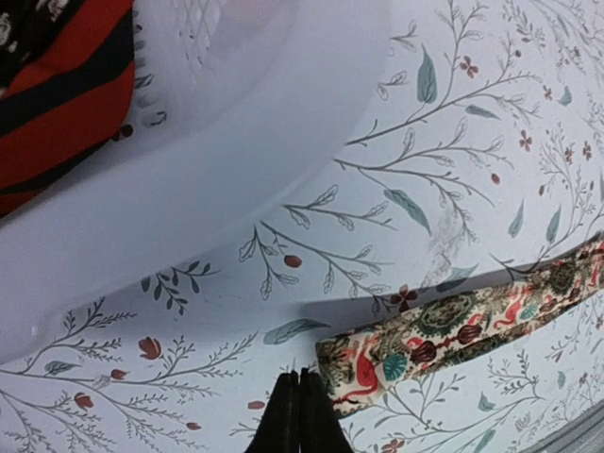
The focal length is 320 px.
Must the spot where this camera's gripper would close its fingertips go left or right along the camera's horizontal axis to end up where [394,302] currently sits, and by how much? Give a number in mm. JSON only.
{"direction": "right", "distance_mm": 49}

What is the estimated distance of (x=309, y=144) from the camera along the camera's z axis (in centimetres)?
14.3

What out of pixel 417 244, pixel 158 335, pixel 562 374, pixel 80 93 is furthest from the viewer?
pixel 562 374

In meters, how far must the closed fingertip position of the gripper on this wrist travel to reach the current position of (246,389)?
0.065

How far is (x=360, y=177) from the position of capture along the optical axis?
14.9cm

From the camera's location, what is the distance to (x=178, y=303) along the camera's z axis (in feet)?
0.444

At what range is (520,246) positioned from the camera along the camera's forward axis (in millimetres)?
174

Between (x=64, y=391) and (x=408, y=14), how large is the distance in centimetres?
28.1

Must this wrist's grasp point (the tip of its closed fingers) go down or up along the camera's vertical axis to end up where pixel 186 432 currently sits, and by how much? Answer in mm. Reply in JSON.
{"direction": "down", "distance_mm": 60}

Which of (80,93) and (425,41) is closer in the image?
(80,93)

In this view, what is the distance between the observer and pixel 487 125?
0.163 meters

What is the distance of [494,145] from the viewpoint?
0.541 feet

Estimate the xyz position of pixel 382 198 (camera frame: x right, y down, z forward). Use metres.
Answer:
(0.040, -0.011, 0.152)

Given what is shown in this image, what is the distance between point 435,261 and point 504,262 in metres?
0.056

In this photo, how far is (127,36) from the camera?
12.0 centimetres

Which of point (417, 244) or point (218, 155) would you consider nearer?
point (218, 155)

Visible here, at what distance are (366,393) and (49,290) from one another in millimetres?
158

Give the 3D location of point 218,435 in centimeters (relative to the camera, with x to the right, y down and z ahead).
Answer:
(-4.3, 11.4, 14.2)

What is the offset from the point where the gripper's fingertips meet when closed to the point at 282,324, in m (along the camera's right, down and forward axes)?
(-0.008, -0.004, 0.052)

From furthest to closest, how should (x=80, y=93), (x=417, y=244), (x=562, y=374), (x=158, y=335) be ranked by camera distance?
(x=562, y=374), (x=417, y=244), (x=158, y=335), (x=80, y=93)

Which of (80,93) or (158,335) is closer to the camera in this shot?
(80,93)

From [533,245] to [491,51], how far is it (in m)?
0.131

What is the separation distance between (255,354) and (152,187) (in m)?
0.090

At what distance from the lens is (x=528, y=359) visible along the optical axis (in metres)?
0.185

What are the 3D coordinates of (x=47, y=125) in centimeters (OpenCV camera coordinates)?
(-10.9, -4.2, 10.6)

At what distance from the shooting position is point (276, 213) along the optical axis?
142mm

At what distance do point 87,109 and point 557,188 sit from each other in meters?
0.288
